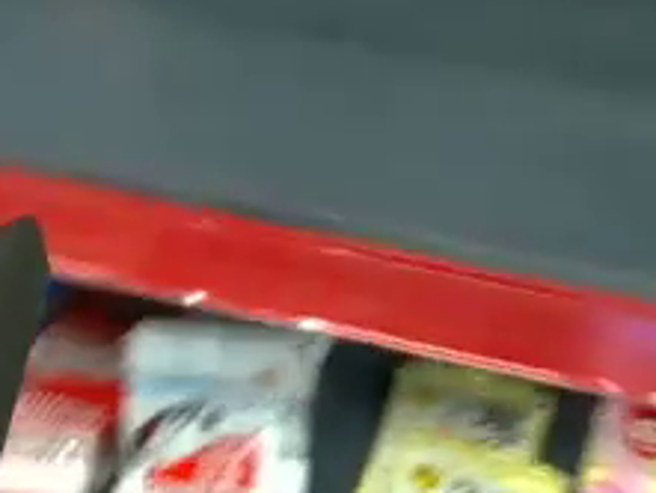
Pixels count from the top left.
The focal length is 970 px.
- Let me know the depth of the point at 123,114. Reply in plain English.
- Depth: 0.443 m.
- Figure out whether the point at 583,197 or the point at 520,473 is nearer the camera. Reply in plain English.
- The point at 583,197.
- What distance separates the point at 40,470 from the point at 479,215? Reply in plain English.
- Approximately 0.493 m.
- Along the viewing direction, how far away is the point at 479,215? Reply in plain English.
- That's 0.392 m.
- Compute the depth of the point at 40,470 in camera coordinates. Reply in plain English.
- Roughly 0.753 m.
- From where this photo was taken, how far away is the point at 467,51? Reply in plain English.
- 0.497 m or so.
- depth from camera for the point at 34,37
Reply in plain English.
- It's roughly 0.501 m from the lens.
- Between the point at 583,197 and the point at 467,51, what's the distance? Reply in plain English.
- It comes to 0.125 m.
